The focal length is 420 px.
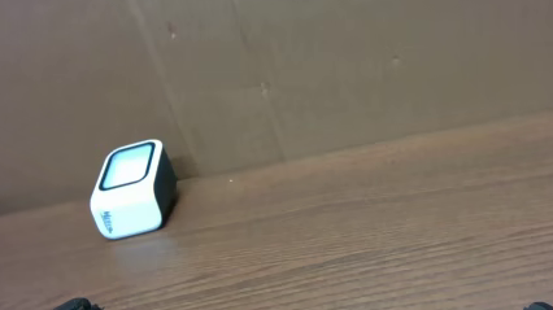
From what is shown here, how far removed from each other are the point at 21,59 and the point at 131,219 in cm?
33.1

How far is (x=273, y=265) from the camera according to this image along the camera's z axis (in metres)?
0.425

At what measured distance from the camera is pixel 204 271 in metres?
0.454

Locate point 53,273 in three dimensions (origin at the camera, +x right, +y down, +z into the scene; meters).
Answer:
(-0.279, 0.150, 0.555)

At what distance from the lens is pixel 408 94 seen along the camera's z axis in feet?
1.899

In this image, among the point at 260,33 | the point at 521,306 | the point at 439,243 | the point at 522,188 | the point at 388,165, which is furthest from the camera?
the point at 260,33

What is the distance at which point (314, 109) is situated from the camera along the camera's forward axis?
2.033ft

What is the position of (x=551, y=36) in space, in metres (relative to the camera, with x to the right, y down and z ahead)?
(0.352, -0.152, 0.508)

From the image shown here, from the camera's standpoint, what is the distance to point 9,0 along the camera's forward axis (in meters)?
0.652

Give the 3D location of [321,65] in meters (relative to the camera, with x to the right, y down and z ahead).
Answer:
(0.064, -0.125, 0.589)

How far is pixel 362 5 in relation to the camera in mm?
544

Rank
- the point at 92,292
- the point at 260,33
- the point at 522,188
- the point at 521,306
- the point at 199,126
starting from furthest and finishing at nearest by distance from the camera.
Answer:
the point at 199,126
the point at 260,33
the point at 92,292
the point at 522,188
the point at 521,306

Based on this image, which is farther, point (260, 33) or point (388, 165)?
point (260, 33)

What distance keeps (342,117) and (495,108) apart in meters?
0.215

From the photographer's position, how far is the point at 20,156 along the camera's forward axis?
0.777 metres

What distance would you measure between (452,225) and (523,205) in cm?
7.2

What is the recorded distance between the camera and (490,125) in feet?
1.826

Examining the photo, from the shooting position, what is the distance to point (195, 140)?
0.685 meters

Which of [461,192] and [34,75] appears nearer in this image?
[461,192]

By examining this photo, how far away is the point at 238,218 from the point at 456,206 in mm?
263

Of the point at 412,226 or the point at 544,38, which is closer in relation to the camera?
the point at 412,226

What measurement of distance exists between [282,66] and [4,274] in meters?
0.470

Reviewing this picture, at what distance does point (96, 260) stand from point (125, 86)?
26.6cm
